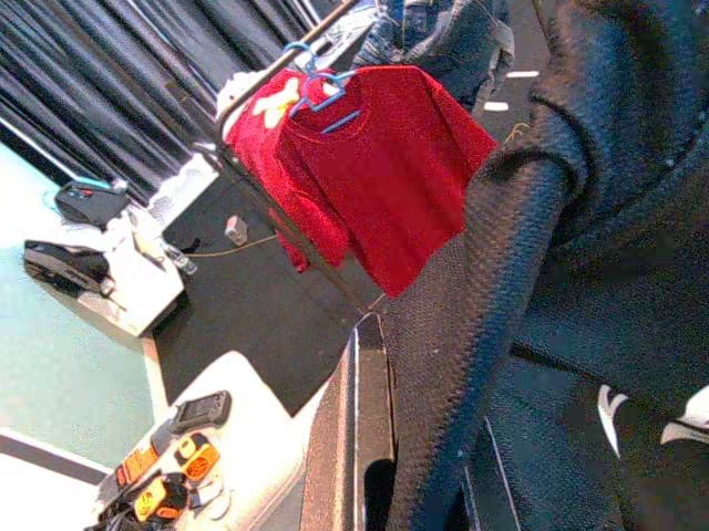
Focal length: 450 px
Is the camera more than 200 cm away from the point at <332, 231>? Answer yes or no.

No.

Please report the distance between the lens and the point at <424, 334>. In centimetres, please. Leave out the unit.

7.1

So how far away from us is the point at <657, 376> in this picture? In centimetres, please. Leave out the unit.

10.1

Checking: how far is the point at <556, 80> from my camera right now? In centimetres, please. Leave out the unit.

6.5

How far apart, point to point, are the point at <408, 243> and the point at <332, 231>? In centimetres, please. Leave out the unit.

18.1

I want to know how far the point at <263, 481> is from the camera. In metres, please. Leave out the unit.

0.950

